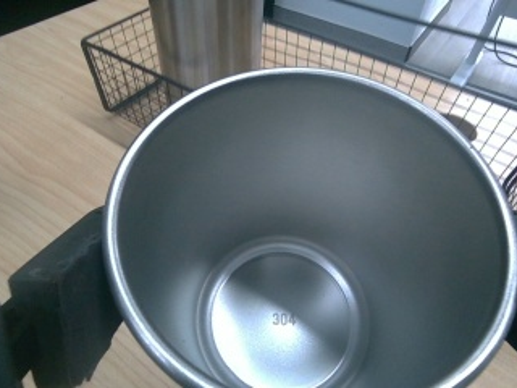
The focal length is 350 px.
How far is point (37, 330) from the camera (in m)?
0.06
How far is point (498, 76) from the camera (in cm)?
166.9
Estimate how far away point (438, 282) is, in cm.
8.4
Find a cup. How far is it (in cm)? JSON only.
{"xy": [314, 235], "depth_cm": 12.1}
